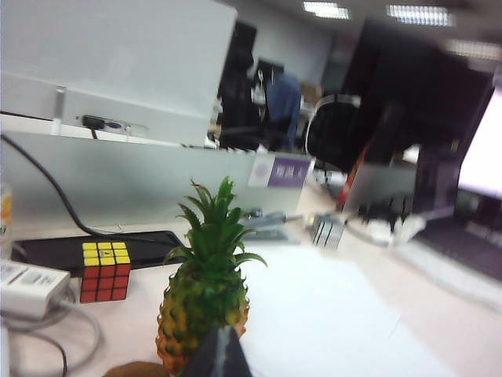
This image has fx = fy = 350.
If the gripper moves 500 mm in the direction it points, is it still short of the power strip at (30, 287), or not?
no
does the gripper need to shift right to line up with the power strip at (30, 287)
no
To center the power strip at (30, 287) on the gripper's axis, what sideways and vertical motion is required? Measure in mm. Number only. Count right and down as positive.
[-256, 219]
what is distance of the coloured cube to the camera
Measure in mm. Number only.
470
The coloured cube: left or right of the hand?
left
